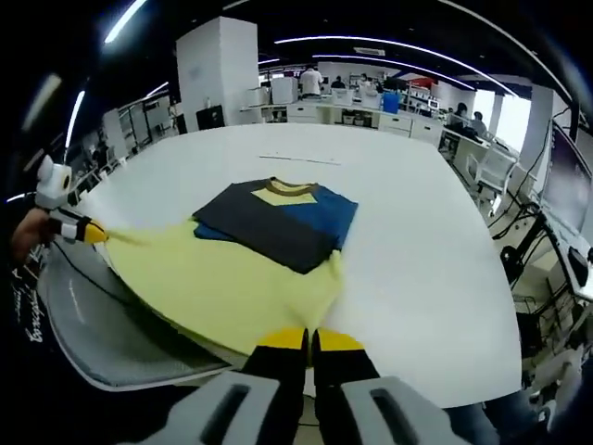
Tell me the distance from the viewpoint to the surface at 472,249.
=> The surface at 472,249 lies at roughly 30.2 centimeters from the camera.
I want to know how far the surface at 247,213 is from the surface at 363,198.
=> The surface at 247,213 and the surface at 363,198 sit about 25.4 centimeters from each other.
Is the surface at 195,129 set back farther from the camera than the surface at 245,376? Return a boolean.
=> True
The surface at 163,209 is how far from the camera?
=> The surface at 163,209 lies at roughly 43.0 centimeters from the camera.
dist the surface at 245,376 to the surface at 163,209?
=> The vector from the surface at 245,376 to the surface at 163,209 has a length of 54.1 centimeters.
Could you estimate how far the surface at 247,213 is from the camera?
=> From the lens, the surface at 247,213 is about 38.1 centimeters away.
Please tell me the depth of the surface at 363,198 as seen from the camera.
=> Looking through the camera, the surface at 363,198 is about 42.2 centimeters away.
